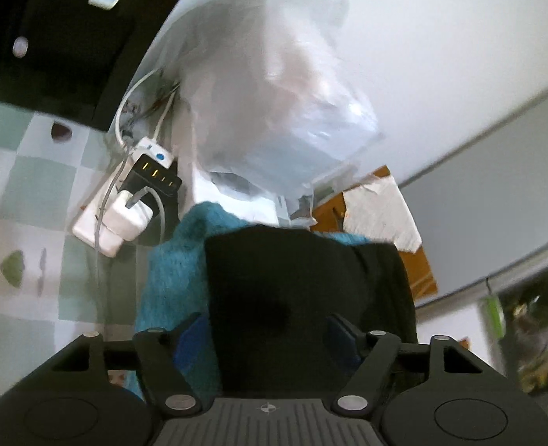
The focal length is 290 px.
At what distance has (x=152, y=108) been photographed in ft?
1.418

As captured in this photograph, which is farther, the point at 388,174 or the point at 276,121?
the point at 388,174

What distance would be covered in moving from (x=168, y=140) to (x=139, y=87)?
0.414ft

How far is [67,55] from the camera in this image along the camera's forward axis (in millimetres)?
283

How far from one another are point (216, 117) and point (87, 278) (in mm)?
246

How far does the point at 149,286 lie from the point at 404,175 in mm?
1122

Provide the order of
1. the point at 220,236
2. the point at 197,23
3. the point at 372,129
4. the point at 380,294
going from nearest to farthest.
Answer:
the point at 220,236
the point at 380,294
the point at 372,129
the point at 197,23

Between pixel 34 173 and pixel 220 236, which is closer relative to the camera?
pixel 220 236

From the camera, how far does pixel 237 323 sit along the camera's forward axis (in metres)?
0.178

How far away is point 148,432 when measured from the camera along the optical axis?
1.79 inches

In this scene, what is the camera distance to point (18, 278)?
0.226 meters

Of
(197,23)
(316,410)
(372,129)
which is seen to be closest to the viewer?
(316,410)

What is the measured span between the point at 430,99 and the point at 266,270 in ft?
2.755

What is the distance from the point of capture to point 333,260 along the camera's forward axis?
216 mm

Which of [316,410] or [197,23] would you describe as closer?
[316,410]

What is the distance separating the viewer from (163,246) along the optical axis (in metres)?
0.223

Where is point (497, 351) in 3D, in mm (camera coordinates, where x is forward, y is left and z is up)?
(1108, -1196, -645)

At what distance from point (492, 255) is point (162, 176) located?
3.358ft

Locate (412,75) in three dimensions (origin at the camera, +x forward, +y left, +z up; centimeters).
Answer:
(66.7, -37.7, 41.0)

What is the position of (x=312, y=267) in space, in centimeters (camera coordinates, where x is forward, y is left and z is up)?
(20.7, -2.7, -3.2)

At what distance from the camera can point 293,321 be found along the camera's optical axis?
0.181m

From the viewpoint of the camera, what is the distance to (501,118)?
80.8 centimetres

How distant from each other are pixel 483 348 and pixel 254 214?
1536 millimetres
